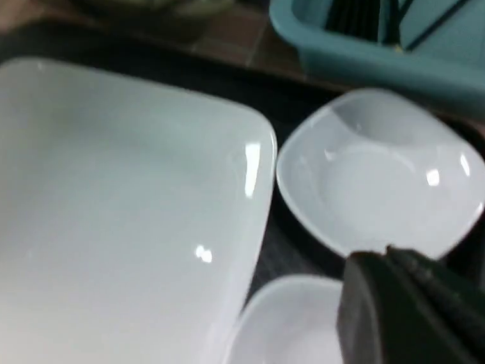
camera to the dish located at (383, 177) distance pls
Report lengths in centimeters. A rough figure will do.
~42 cm
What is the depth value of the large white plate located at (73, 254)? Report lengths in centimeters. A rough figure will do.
~40 cm
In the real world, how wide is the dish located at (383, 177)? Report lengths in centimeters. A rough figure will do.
~13 cm
